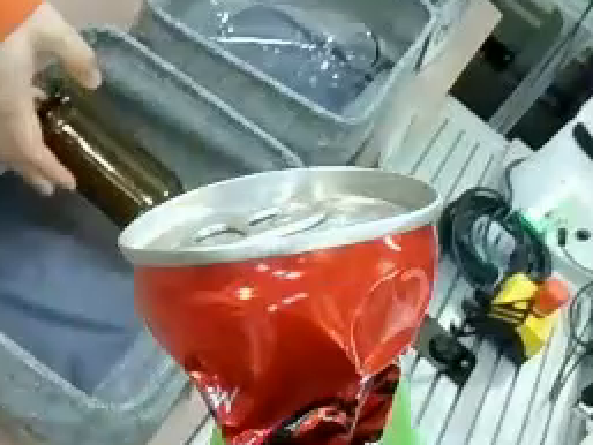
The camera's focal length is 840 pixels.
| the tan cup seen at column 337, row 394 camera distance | no tan cup in this image |
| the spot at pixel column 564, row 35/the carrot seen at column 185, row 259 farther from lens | carrot not visible |
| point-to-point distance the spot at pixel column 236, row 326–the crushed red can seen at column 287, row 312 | 0.008 m |
